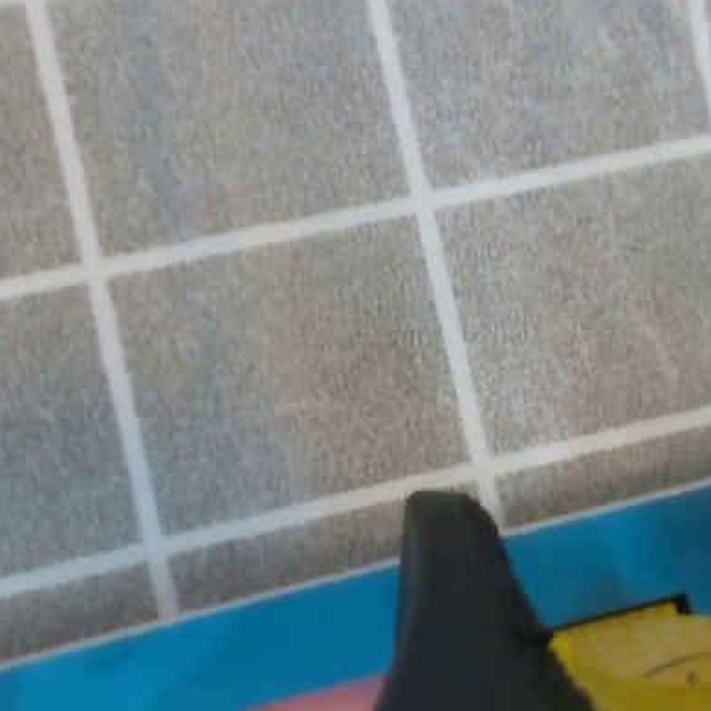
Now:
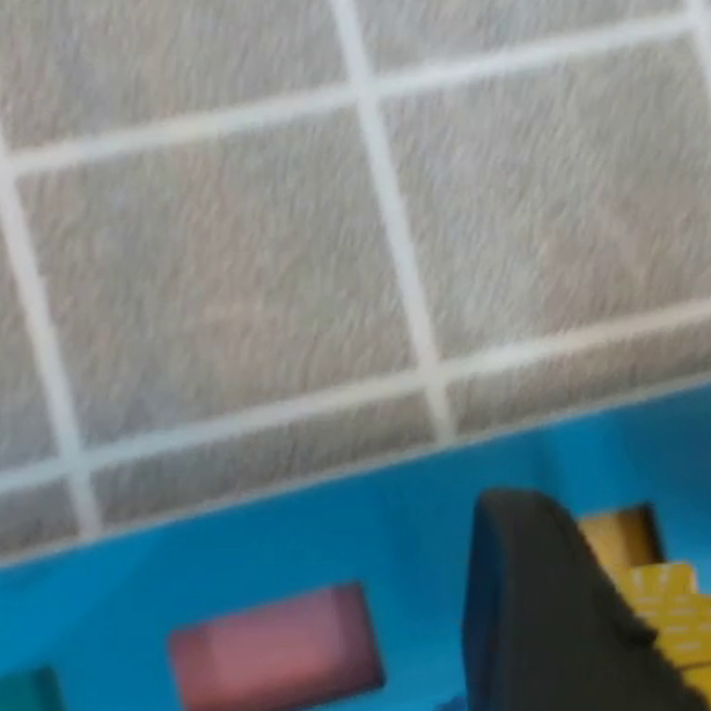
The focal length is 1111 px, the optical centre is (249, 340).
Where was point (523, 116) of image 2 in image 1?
[567, 228]
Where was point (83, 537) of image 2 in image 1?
[161, 621]
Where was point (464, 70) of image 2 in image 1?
[514, 185]
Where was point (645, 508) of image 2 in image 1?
[679, 600]
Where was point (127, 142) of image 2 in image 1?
[208, 247]
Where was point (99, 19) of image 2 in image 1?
[185, 135]
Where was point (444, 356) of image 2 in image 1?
[494, 450]
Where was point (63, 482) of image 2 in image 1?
[144, 567]
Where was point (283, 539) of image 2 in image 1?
[351, 618]
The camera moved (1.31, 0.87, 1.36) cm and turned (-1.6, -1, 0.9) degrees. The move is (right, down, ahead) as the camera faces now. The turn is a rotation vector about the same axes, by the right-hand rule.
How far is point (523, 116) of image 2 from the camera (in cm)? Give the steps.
Match in image 1: (567, 228)
Lens distortion: small
With the camera's turn undone = (567, 228) rotated by (1.6, 1, -0.9) degrees = (587, 191)
Shift in y = 191 − 116 = 75 px
Pixels from centre = 191 − 340 = -149 px
Depth = (focal length × move down − pixels from centre × move ahead) ÷ shift = (1111 × 0.87 − (-149) × 1.36) ÷ 75 = (966.57 − (-202.64)) ÷ 75 = 1169.21 ÷ 75 = 15.6 cm
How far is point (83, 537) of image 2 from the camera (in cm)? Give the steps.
Match in image 1: (161, 621)
Lens distortion: small
With the camera's turn undone = (161, 621) rotated by (1.6, 1, -0.9) degrees = (185, 589)
Shift in x = 185 − 83 = 102 px
Pixels from centre = 185 − 249 = -64 px
Depth = (focal length × move right − pixels from centre × move ahead) ÷ shift = (1111 × 1.31 − (-64) × 1.36) ÷ 102 = (1455.41 − (-87.04)) ÷ 102 = 1542.45 ÷ 102 = 15.1 cm
